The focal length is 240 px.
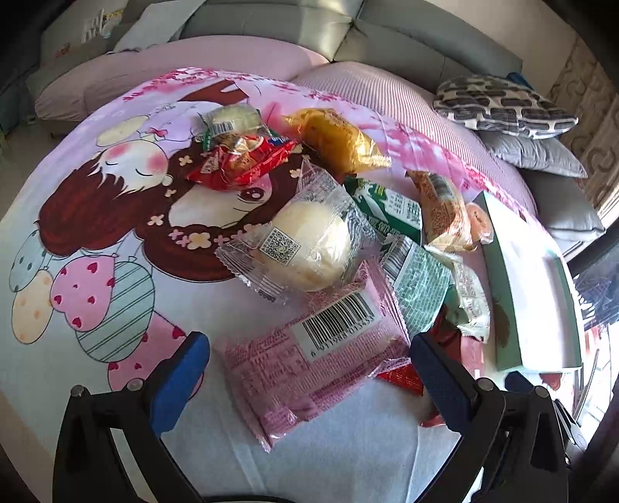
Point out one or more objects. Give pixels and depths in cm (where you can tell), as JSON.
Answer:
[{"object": "pink cartoon-print quilt", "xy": [97, 217]}, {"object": "pink barcoded packet", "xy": [310, 356], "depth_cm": 9.8}, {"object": "clear-wrapped pale bun", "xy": [310, 244]}]

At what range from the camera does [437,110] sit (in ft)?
1.377

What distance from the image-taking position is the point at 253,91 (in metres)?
0.269

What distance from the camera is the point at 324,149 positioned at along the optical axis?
212mm

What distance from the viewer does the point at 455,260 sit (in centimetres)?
17.3

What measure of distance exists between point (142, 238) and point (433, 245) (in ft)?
0.781

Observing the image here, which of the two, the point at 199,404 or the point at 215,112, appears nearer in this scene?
the point at 199,404

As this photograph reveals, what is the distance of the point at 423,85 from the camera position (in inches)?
24.96

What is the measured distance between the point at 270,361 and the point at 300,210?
8.0 cm

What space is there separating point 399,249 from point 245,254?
0.313 ft

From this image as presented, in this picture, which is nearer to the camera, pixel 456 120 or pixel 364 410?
pixel 364 410

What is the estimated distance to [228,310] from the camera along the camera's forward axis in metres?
0.137

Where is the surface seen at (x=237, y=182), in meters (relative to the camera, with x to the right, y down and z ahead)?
(-0.048, -0.057, 0.148)

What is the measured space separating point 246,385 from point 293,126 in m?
0.237

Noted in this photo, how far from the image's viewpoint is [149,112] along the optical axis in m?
0.198

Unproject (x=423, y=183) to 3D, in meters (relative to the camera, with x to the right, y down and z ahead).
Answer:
(0.117, -0.084, 0.212)

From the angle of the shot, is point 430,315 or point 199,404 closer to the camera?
point 199,404

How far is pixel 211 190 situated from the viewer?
0.179m
